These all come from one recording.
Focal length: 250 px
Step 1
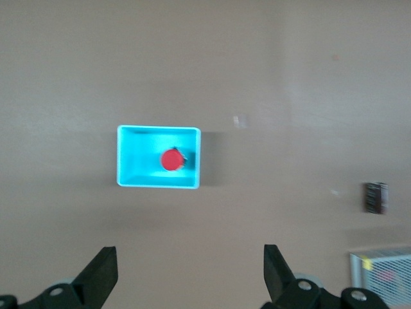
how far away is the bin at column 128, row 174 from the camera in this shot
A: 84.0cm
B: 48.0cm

B

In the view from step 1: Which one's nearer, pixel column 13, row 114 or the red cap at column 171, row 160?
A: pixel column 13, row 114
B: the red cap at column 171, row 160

B

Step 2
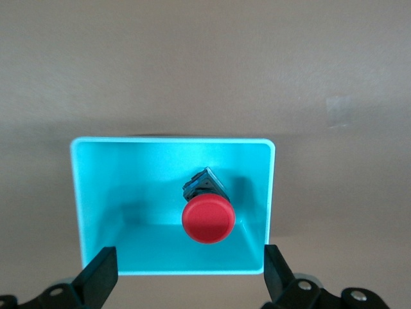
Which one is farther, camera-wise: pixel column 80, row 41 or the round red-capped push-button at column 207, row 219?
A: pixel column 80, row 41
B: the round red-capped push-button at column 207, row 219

A

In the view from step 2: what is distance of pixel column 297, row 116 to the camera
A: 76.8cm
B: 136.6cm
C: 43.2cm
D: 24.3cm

D

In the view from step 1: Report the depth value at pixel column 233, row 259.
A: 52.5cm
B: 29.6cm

A

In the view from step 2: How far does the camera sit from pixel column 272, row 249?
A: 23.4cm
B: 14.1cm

B

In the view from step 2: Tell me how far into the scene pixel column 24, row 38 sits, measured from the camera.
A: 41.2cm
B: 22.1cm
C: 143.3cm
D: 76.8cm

B

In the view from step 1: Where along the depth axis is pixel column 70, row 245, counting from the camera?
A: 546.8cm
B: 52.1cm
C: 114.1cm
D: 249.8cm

B

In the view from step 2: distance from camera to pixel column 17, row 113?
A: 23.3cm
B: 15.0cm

A

